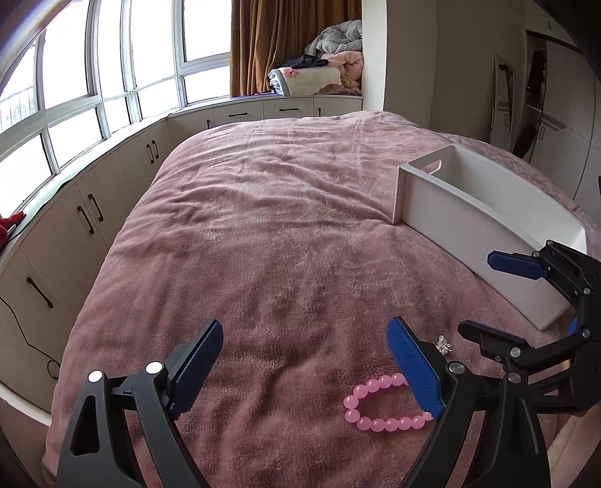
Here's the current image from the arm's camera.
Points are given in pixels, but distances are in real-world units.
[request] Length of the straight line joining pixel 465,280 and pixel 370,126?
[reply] 548 millimetres
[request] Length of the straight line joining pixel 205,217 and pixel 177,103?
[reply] 2217 millimetres
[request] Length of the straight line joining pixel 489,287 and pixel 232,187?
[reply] 430 millimetres
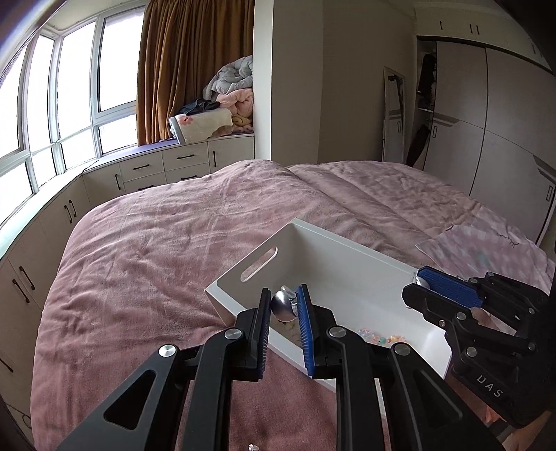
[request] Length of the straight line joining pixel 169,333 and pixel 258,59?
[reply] 1696 millimetres
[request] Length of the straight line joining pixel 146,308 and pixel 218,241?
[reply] 213 millimetres
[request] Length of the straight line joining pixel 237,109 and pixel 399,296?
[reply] 1708 millimetres
